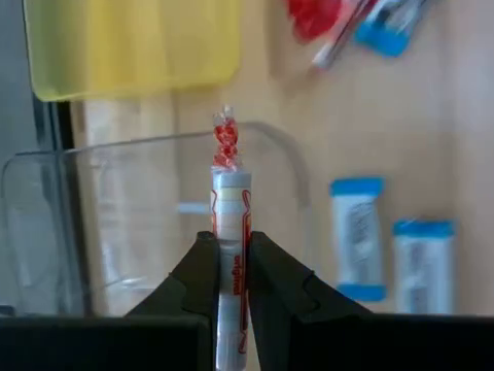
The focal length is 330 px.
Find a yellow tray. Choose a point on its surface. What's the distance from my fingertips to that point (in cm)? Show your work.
Where the fingertips would meet: at (230, 246), depth ≈ 11.0 cm
Yellow tray: at (117, 47), depth ≈ 33.6 cm
Ahead = object depth - fingertip depth = 33.6 - 11.0 = 22.6 cm
Right of the fingertips ≈ -9.3 cm
Down from the fingertips ≈ -16.1 cm
Straight-line distance = √(ahead² + right² + down²) = √(22.6² + (-9.3)² + (-16.1)²) = 29.3 cm
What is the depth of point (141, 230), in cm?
35.2
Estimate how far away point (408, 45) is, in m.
0.227
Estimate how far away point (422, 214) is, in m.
0.237
